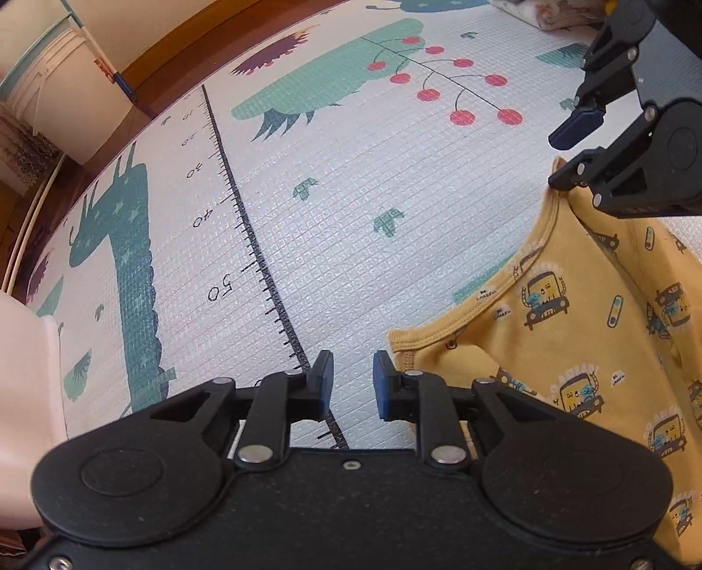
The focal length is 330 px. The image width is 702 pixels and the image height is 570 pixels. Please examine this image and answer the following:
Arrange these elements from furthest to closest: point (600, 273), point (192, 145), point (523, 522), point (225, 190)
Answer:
1. point (192, 145)
2. point (225, 190)
3. point (600, 273)
4. point (523, 522)

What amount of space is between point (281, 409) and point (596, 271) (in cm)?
20.0

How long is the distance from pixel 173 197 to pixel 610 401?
1.585ft

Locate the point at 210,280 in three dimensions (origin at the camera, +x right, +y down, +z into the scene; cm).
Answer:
(-13.2, -0.2, 28.3)

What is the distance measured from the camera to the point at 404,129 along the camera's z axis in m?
0.280

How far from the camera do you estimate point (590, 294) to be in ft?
0.544

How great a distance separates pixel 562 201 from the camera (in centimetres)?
19.0

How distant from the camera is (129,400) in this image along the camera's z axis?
263 mm

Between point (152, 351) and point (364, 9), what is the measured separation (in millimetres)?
649

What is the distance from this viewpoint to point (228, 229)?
0.301m

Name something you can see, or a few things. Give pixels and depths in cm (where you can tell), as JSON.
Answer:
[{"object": "white bin", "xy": [26, 360]}, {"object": "play mat", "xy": [351, 211], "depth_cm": 26.0}]

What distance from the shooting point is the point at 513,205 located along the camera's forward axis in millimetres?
216

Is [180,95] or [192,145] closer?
[192,145]

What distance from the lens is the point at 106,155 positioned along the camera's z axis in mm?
633

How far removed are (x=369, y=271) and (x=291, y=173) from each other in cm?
14.0

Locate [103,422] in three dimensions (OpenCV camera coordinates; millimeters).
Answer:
(-285, 160, 266)

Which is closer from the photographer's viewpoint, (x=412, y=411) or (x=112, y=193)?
(x=412, y=411)

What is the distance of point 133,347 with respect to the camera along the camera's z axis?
0.946 ft
